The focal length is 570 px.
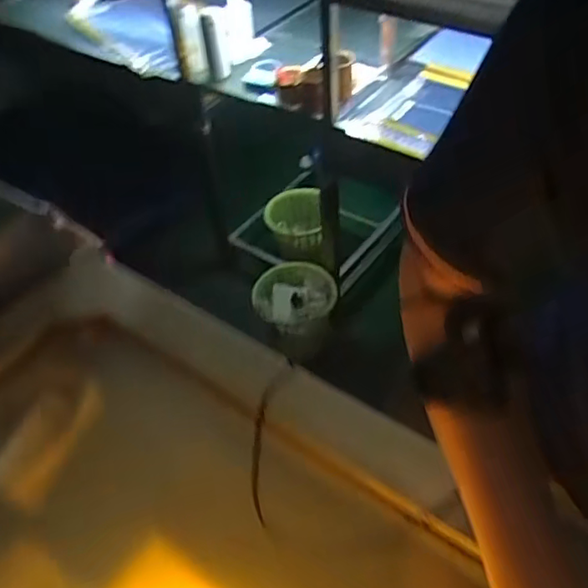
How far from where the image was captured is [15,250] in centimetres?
74.7

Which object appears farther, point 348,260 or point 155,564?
point 348,260

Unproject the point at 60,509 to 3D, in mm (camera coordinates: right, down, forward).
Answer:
(-308, 284, 758)

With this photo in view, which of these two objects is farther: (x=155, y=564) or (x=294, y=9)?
(x=294, y=9)

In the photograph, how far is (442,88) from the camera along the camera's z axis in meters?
1.456

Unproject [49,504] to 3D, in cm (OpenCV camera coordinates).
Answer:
(-32.1, 27.6, 75.6)

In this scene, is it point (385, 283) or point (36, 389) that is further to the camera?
point (385, 283)

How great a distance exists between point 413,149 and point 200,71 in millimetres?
643

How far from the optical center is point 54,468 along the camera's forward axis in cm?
77.3

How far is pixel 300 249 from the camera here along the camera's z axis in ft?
6.349

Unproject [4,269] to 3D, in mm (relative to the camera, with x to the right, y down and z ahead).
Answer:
(-379, -32, 752)

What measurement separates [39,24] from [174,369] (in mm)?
2167

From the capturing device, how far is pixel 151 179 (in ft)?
5.904

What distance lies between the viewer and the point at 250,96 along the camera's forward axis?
159.8 cm

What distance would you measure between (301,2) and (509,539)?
1.894 meters

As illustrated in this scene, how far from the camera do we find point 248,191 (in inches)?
80.11

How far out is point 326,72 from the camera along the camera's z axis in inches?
54.36

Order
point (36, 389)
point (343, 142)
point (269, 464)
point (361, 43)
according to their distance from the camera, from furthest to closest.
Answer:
point (361, 43), point (343, 142), point (36, 389), point (269, 464)

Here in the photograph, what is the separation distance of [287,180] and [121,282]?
141.7cm

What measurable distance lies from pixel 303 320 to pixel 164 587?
1.070m

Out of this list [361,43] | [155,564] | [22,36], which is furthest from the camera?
[22,36]

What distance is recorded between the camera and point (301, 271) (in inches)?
69.94

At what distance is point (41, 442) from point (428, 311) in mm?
602
